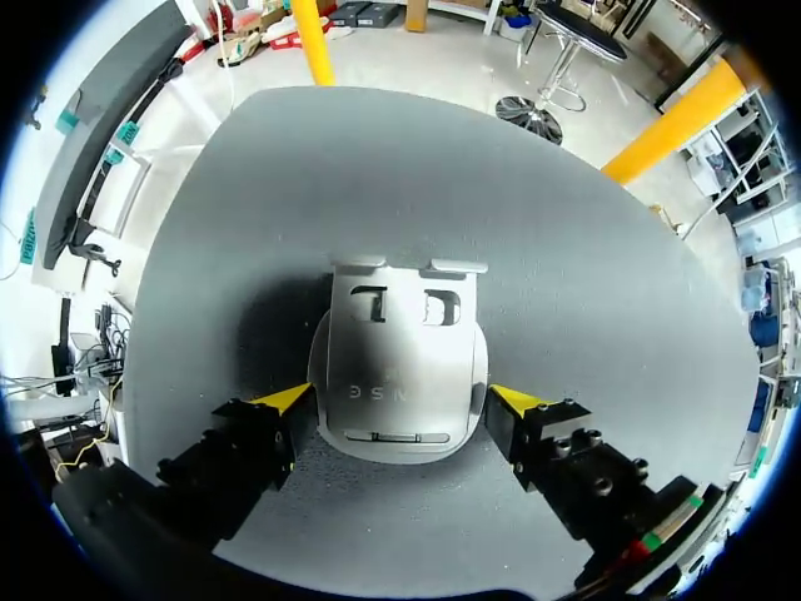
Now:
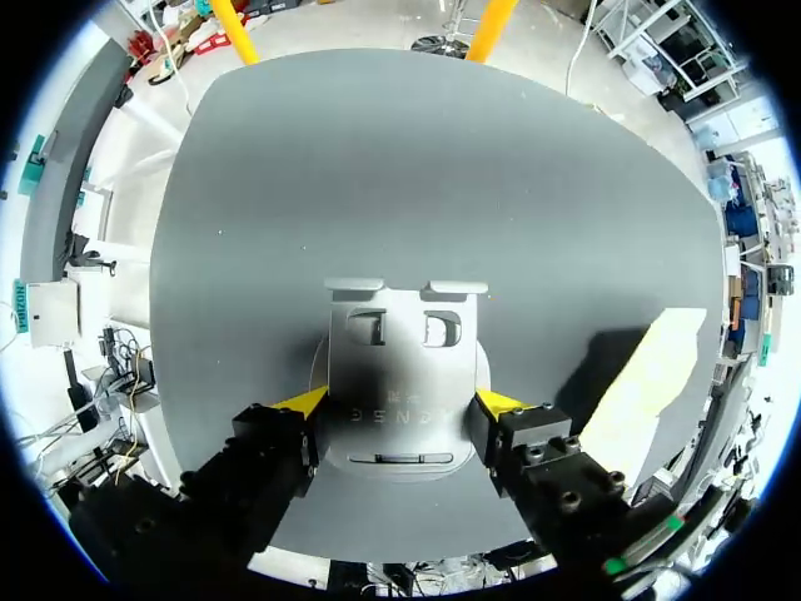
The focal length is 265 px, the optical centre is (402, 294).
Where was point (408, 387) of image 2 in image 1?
moved
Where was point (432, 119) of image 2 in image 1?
[613, 347]
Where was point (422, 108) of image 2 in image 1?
[607, 320]
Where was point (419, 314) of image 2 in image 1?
moved
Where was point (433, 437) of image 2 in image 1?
moved
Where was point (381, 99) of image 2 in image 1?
[558, 284]
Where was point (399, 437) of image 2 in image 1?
moved
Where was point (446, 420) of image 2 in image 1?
moved
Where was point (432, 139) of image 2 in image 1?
[602, 390]
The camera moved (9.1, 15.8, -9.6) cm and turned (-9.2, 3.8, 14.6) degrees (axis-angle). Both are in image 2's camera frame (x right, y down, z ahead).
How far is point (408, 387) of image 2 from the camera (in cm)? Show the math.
Same point in image 1: it moved, so can't triangulate
Depth ≈ 8.9 cm
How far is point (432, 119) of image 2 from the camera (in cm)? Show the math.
Same point in image 1: (613, 347)
Lens distortion: too large to triangulate
Depth ≈ 22.6 cm
